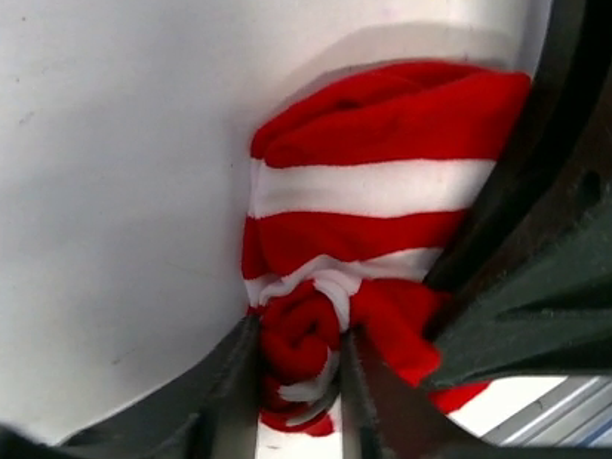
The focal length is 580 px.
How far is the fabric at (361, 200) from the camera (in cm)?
14.6
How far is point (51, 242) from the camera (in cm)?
11.2
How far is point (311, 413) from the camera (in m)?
0.151
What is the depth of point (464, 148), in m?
0.152
